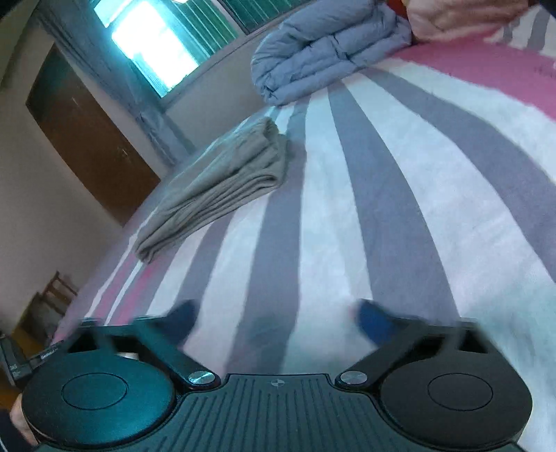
[INFO] front-most of the brown door at (87, 138), pixel (221, 264): pixel (221, 264)
[INFO] estimated depth of the striped bed at (399, 194): 16.9 cm
[INFO] the duvet at (330, 45) distance from lens: 61.5 cm
[INFO] camera range to pixel (469, 312): 8.9 cm
[INFO] depth of pixel (331, 39): 60.3 cm
[INFO] measured depth of pixel (272, 191): 29.8 cm
[INFO] sensor-to-pixel (485, 305) distance: 8.5 cm
